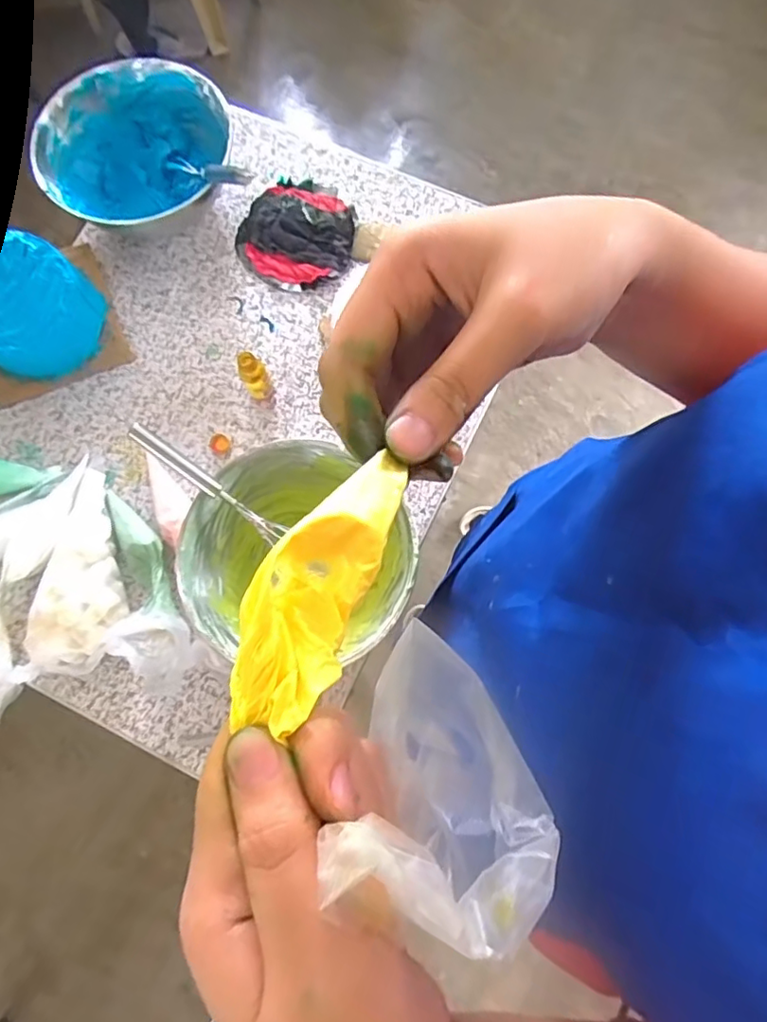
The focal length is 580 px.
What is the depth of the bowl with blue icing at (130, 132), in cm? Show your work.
Endpoints: (29, 140), (231, 140)
Physical size ≈ 25.6 cm
Size in the image = 231 - 29 = 202 px
Distance from the camera = focal length × physical size / size in the image = 580 × 25.6 / 202 = 73.5 cm
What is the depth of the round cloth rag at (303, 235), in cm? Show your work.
Endpoints: (235, 235), (355, 235)
Physical size ≈ 15.5 cm
Size in the image = 355 - 235 = 120 px
Distance from the camera = focal length × physical size / size in the image = 580 × 15.5 / 120 = 74.9 cm
